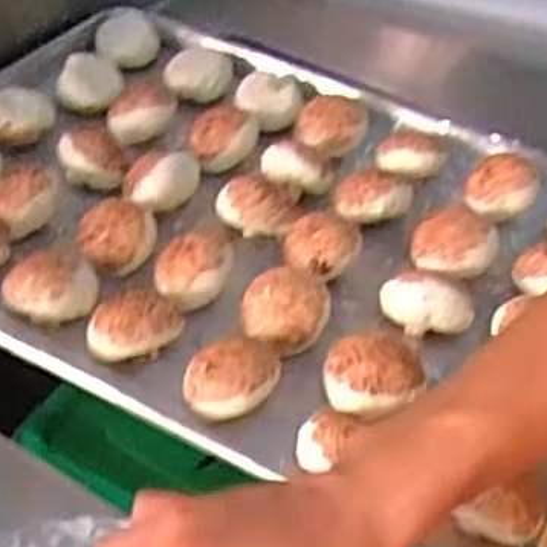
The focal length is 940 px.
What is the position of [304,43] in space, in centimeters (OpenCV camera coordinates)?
(3.4, -24.9, 104.7)

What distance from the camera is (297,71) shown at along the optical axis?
0.864 metres

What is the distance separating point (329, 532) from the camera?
1.140ft

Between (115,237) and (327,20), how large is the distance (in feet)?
1.663

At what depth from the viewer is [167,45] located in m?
0.903

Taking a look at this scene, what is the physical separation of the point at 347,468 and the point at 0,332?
0.275 meters

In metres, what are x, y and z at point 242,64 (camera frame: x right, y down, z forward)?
(-0.029, -0.190, 0.881)

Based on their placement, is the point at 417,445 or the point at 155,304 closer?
the point at 417,445

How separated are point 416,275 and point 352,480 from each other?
28.0 centimetres

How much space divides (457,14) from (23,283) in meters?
0.655

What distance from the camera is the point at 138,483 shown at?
0.600 m

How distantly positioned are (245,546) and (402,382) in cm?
24.3

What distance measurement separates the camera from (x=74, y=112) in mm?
799

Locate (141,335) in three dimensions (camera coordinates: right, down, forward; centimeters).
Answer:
(-8.0, 3.8, 56.7)

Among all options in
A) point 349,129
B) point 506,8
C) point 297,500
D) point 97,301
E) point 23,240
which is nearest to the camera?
point 297,500

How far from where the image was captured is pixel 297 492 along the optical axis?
363mm

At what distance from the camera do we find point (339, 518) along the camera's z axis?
350mm

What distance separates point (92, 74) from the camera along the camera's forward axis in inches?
32.85

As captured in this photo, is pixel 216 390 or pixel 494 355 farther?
pixel 216 390

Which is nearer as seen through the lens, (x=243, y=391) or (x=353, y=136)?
(x=243, y=391)

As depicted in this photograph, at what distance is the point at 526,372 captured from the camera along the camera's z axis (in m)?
0.374

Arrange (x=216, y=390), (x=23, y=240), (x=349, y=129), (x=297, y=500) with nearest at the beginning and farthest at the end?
(x=297, y=500) → (x=216, y=390) → (x=23, y=240) → (x=349, y=129)

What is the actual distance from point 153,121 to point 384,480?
490mm
